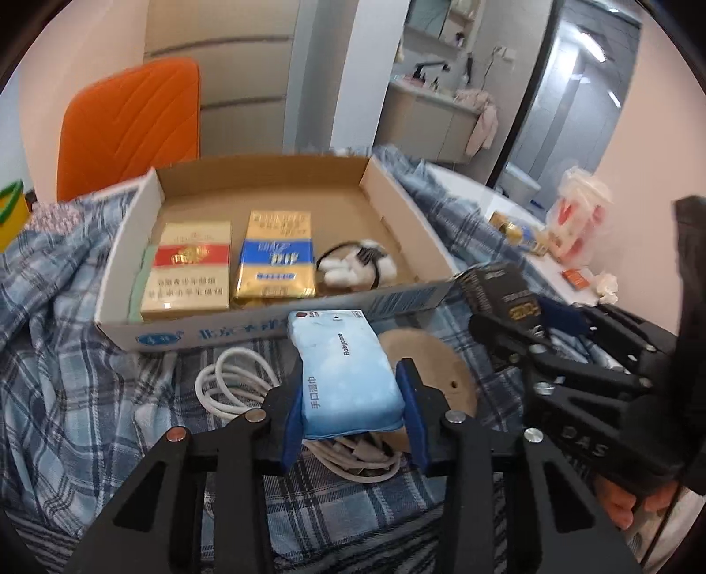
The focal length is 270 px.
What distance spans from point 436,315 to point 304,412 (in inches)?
5.75

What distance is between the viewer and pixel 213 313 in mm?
127

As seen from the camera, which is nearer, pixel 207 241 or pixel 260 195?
pixel 207 241

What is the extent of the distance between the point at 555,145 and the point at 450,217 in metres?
3.35

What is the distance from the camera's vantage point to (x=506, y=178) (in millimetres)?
1838

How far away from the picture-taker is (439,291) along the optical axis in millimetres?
184

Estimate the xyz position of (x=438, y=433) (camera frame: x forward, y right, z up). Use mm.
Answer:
(71, 26, -41)

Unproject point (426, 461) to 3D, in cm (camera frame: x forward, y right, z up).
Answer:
(6.2, 2.0, -4.6)

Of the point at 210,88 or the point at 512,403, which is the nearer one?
the point at 512,403

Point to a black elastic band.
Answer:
[368, 254]

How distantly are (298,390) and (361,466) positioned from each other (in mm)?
63

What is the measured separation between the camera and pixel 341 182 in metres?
0.29

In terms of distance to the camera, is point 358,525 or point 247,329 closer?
point 358,525

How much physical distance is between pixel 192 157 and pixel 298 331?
37.0cm

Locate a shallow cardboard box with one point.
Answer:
(283, 329)

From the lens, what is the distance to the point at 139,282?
15.9cm

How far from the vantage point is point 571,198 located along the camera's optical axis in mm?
274

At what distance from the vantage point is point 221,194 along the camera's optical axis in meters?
0.24

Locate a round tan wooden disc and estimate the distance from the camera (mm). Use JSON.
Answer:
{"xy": [435, 371], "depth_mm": 151}

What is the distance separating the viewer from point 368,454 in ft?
0.40
